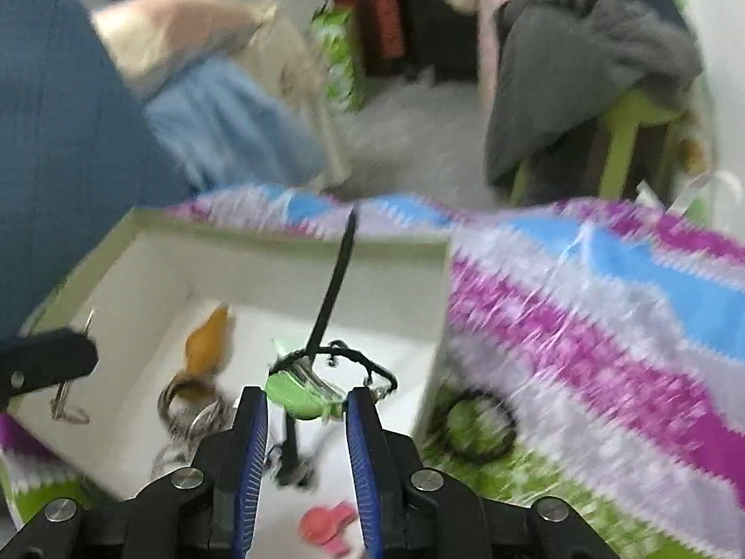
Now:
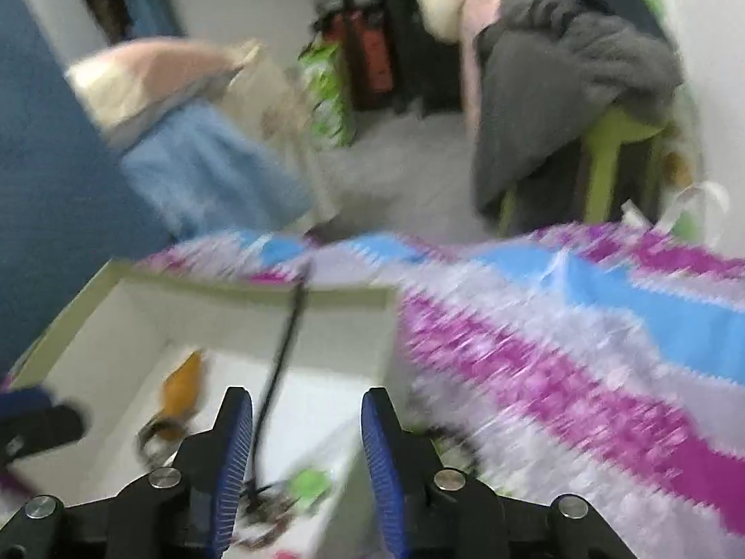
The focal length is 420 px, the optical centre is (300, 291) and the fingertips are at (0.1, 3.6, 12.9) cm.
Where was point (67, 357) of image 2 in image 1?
[86, 309]
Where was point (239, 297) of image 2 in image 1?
[267, 250]
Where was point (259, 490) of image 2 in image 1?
[297, 448]
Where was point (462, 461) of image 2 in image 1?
[499, 423]
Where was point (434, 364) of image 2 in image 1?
[470, 324]
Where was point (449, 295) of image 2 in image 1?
[484, 258]
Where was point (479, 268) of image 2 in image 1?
[509, 233]
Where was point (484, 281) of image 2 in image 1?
[514, 246]
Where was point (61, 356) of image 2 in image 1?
[78, 310]
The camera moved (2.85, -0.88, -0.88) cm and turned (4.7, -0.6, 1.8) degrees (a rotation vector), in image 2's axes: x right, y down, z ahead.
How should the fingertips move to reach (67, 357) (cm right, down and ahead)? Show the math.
In image 1: (86, 309)
Lens distortion: too large to triangulate
Estimated depth ≈ 29.2 cm
Right of the camera ≈ -18.3 cm
Down from the camera ≈ 5.2 cm
Offset = (right, down, depth) - fingertips = (-18.3, 5.2, 29.2) - (0.1, 3.6, 12.9) = (-18.4, 1.6, 16.3) cm
Would the fingertips close on that exact spot? no
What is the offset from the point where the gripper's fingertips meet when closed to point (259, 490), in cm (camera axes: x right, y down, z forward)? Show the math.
In image 1: (297, 448)
Lens distortion: too large to triangulate
Estimated depth ≈ 24.9 cm
Right of the camera ≈ -2.6 cm
Down from the camera ≈ 12.8 cm
Offset = (right, down, depth) - fingertips = (-2.6, 12.8, 24.9) - (0.1, 3.6, 12.9) = (-2.7, 9.2, 12.0) cm
Would the fingertips close on that exact spot? no
